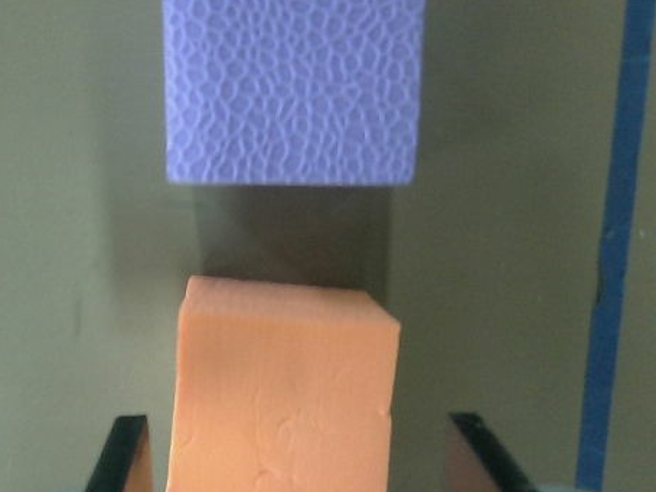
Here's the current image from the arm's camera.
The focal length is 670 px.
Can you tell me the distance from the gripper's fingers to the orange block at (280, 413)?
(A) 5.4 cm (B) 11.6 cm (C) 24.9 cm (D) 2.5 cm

(D)

